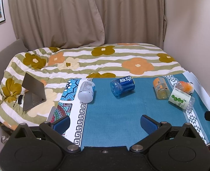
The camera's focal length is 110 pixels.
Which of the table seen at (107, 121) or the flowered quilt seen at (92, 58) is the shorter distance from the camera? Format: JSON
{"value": "table"}
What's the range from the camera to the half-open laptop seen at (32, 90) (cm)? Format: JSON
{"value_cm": 65.5}
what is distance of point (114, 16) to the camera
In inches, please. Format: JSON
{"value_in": 49.7}
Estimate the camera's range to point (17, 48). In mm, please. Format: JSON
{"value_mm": 1145}
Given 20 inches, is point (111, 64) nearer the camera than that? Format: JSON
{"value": false}
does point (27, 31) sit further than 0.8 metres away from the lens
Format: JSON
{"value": true}
